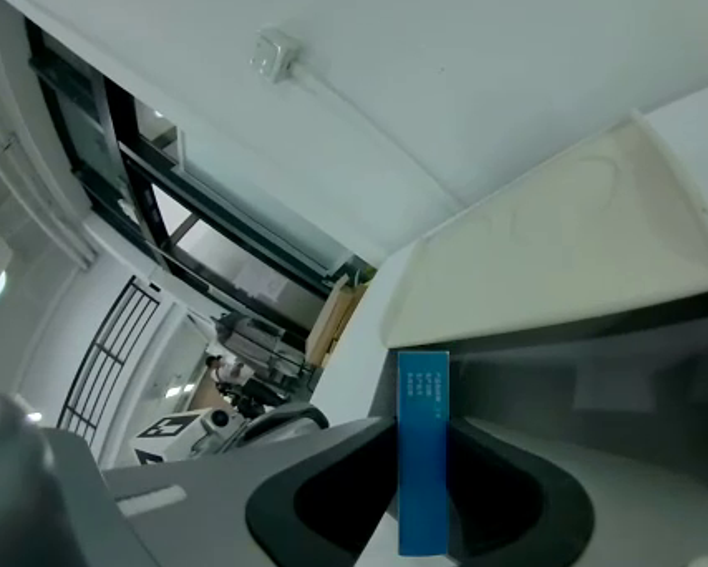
Depth to the bandage box at column 423, row 450, please. (in cm)
Around 9 centimetres.
Depth to point column 266, row 344, please. (in cm)
Around 312 centimetres.
Depth to point column 216, row 259, please. (in cm)
Around 297 centimetres.
Depth to point column 199, row 294, please. (in cm)
Around 368 centimetres.
Depth to point column 450, row 105, please. (in cm)
Around 37 centimetres.
Depth to point column 448, row 73, please. (in cm)
Around 33 centimetres.
Need depth of point column 224, row 259 from the camera. (in cm)
298 centimetres.
